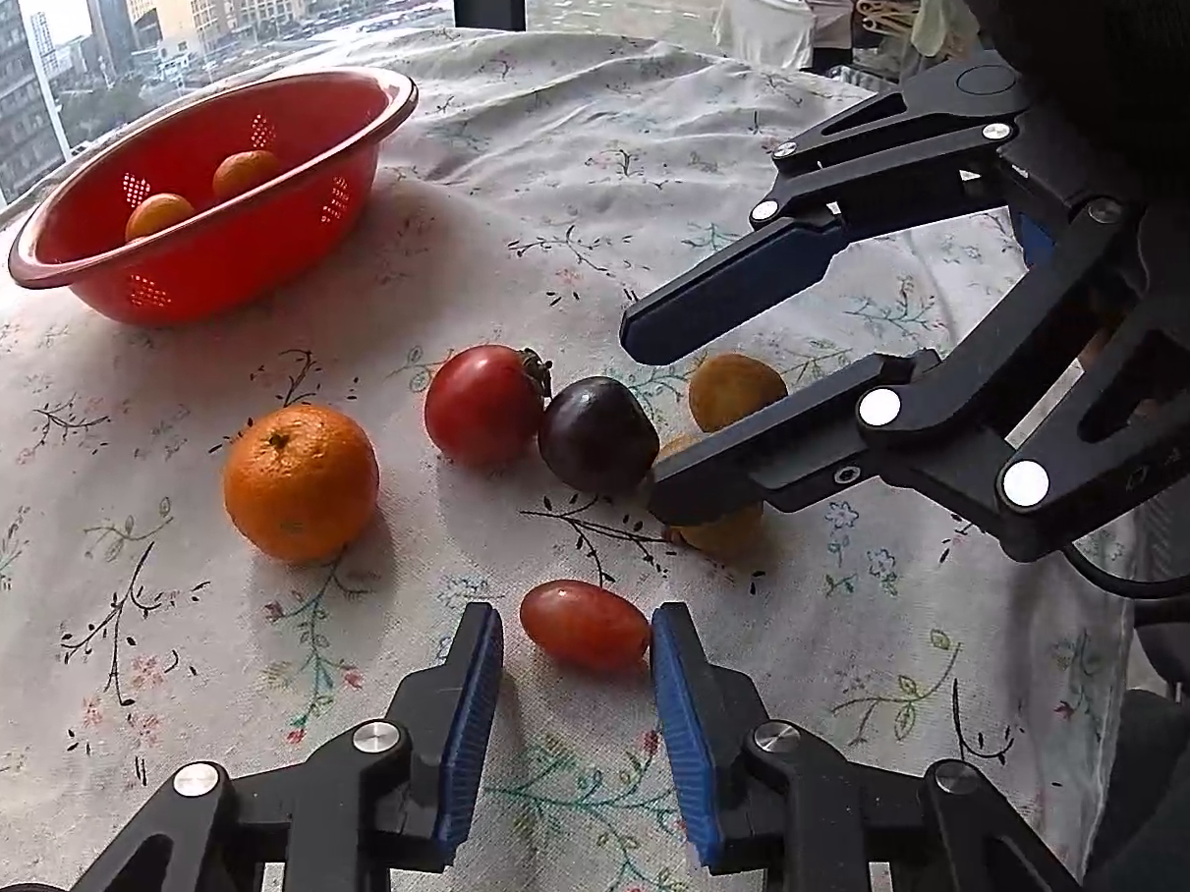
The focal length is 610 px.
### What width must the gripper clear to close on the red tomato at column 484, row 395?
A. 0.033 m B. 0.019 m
A. 0.033 m

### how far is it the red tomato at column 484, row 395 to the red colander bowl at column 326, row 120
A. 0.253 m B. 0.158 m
A. 0.253 m

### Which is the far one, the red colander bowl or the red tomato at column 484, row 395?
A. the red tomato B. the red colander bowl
B. the red colander bowl

